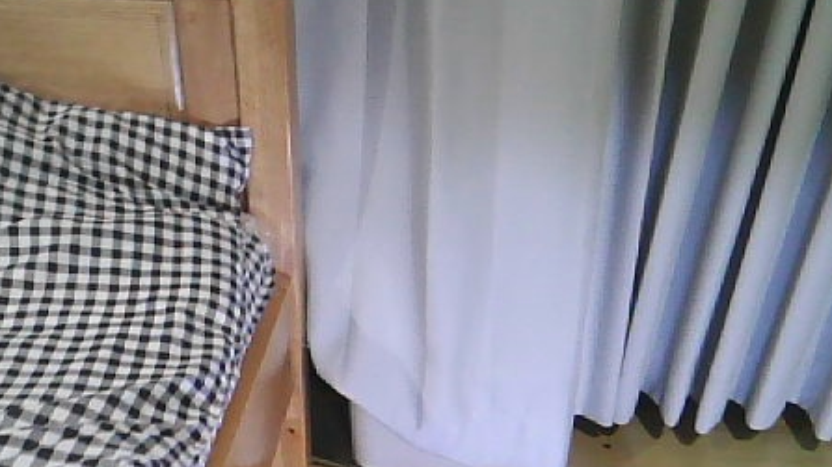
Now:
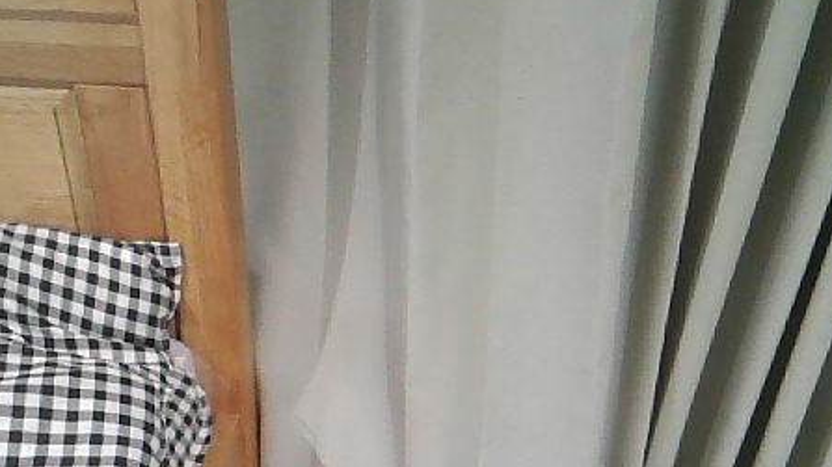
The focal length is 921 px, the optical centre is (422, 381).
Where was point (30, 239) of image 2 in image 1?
[134, 122]
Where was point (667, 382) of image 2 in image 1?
[643, 273]
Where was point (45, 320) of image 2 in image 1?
[147, 185]
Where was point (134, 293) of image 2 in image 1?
[215, 167]
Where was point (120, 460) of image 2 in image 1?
[215, 275]
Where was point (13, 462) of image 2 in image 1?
[137, 273]
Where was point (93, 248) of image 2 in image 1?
[183, 130]
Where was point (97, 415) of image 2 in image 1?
[196, 244]
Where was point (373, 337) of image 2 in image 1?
[400, 217]
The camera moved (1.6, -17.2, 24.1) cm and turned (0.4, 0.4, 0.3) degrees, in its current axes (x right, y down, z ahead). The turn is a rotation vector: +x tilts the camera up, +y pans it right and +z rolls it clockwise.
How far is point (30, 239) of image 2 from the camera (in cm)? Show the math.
Match in image 1: (134, 122)
Lens distortion: small
Corrected for the turn = (134, 122) rotated by (-0.4, -0.4, -0.3) degrees = (126, 130)
Disparity in y = 130 - 239 = -109 px
Pixels from centre = 130 - 381 = -251 px
Depth = (focal length * move down - pixels from centre * move ahead) / disparity = (921 * (-17.2) - (-251) * 24.1) / (-109) = (-15841.2 - (-6049.1)) / (-109) = -9792.1 / (-109) = 89.8 cm
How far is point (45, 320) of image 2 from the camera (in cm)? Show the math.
Match in image 1: (147, 185)
Lens distortion: small
Corrected for the turn = (147, 185) rotated by (-0.4, -0.4, -0.3) degrees = (139, 193)
Disparity in y = 193 - 320 = -127 px
Pixels from centre = 193 - 381 = -188 px
Depth = (focal length * move down - pixels from centre * move ahead) / disparity = (921 * (-17.2) - (-188) * 24.1) / (-127) = (-15841.2 - (-4530.8)) / (-127) = -11310.4 / (-127) = 89.1 cm
